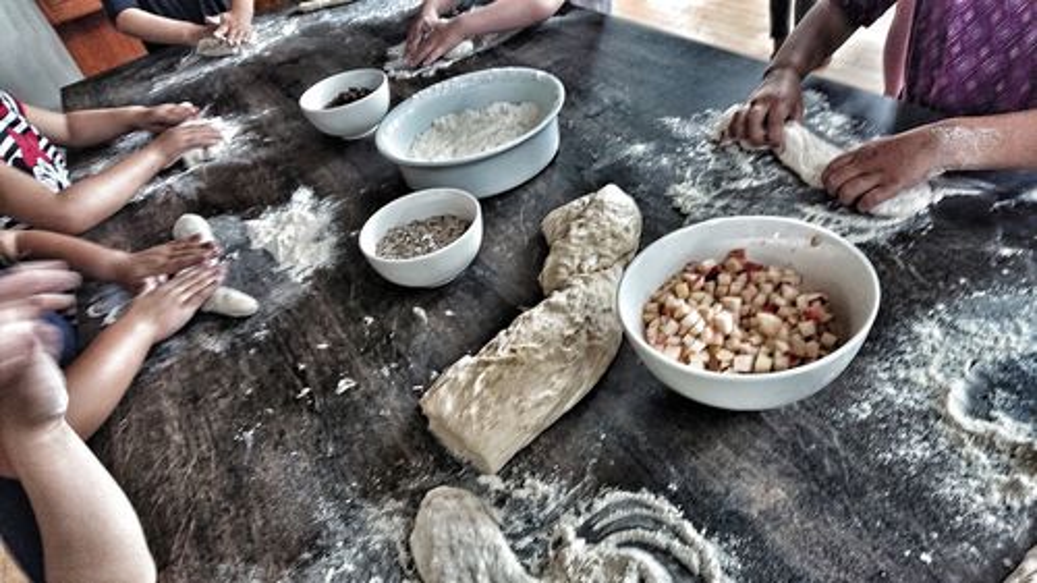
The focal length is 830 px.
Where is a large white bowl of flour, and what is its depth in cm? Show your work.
Location: (475, 131)
Endpoints: (382, 154), (561, 108)
Size in pixels = sqrt((561 - 382)^2 + (154 - 108)^2) = 185 px
True size: about 25.3 cm
Depth = focal length * true size / size in pixels = 830 * 25.3 / 185 = 113.5 cm
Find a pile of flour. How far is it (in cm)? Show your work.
Location: (475, 131)
Endpoints: (411, 150), (540, 113)
Size in pixels = sqrt((540 - 411)^2 + (150 - 113)^2) = 134 px
True size: about 18.5 cm
Depth = focal length * true size / size in pixels = 830 * 18.5 / 134 = 114.6 cm
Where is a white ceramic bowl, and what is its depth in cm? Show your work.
Location: (768, 250)
Endpoints: (621, 314), (880, 293)
Size in pixels = sqrt((880 - 621)^2 + (314 - 293)^2) = 260 px
True size: about 24.5 cm
Depth = focal length * true size / size in pixels = 830 * 24.5 / 260 = 78.2 cm
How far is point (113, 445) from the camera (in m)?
0.87
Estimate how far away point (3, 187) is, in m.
1.23
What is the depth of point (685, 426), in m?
0.74
